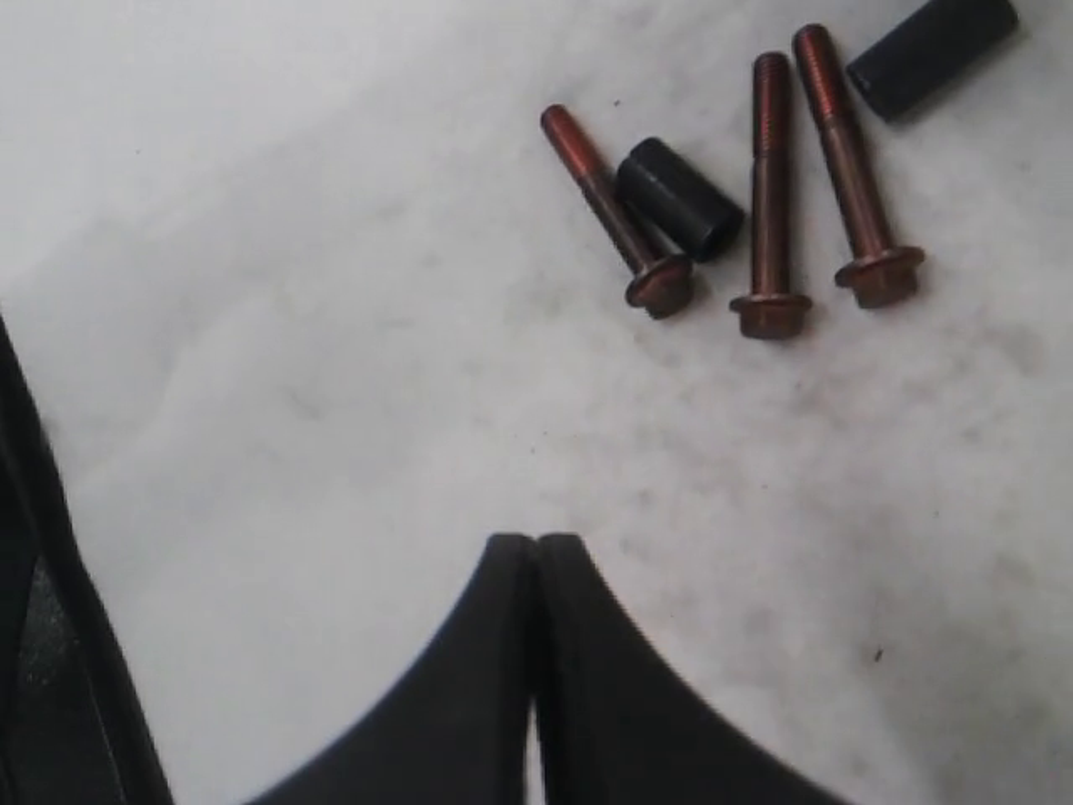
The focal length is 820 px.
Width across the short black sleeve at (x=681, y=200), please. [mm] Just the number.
17
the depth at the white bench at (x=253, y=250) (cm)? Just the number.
30
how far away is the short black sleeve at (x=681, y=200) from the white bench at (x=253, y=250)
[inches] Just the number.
7
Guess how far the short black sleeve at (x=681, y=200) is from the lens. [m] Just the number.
0.21
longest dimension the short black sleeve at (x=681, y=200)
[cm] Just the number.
4
